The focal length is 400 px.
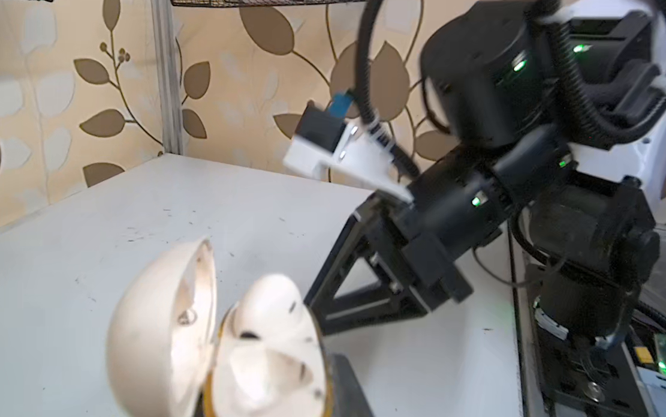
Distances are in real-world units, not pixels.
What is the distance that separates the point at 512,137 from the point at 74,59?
73.8cm

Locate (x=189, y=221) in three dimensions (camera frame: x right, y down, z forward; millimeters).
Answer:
(-228, 19, 611)

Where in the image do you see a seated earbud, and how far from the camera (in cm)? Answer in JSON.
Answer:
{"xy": [273, 308], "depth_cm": 9.1}

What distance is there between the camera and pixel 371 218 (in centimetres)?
27.3

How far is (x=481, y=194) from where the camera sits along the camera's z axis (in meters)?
0.276

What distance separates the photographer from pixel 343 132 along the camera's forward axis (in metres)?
0.281

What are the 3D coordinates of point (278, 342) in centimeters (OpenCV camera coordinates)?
(-1.2, 2.5, 8.3)

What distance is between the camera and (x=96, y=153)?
74.1 cm

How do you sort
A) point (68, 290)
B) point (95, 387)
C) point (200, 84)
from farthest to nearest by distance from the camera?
point (200, 84) > point (68, 290) > point (95, 387)

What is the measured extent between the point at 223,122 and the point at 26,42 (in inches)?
16.37

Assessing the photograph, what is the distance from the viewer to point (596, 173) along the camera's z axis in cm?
36.0

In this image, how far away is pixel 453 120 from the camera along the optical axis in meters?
0.263

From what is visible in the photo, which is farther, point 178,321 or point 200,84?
point 200,84

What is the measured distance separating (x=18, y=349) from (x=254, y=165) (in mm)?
593

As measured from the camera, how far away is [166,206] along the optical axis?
657 millimetres

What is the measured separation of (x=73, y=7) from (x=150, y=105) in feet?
0.851

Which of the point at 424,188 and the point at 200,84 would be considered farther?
the point at 200,84

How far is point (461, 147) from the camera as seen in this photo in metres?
0.293
